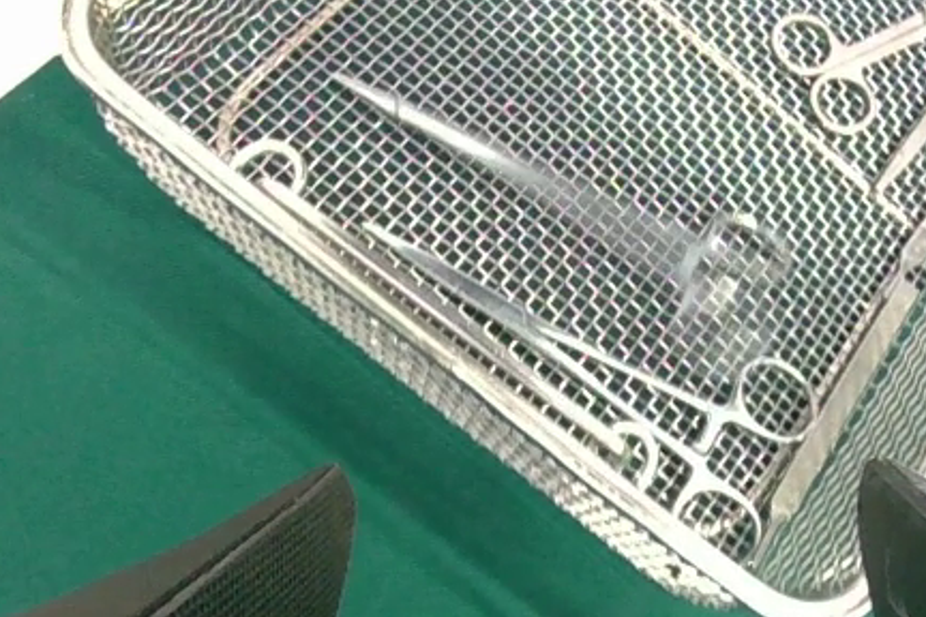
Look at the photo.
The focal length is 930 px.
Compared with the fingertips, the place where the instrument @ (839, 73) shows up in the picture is higher.
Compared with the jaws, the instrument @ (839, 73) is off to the right.
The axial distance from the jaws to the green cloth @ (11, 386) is 8 cm.
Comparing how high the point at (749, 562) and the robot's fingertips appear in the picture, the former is lower.
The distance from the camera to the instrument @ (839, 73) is 35 cm.
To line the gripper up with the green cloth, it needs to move 16 cm to the left.
